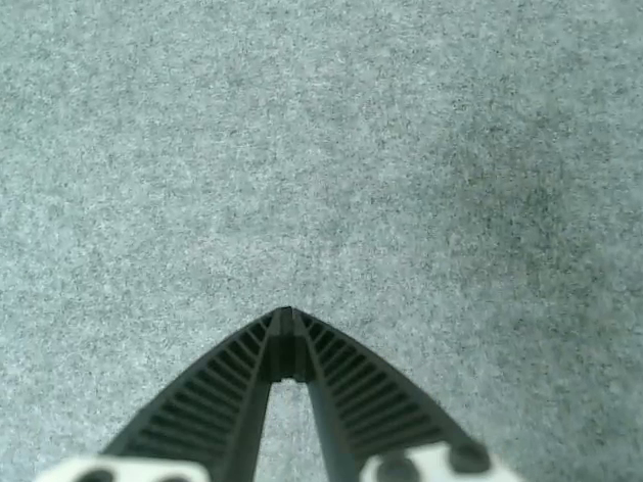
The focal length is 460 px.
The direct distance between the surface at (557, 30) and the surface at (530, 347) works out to 204 mm.
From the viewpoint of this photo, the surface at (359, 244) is 300 mm away.
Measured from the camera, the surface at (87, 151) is 338 mm away.
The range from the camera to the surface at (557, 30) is 300 mm.
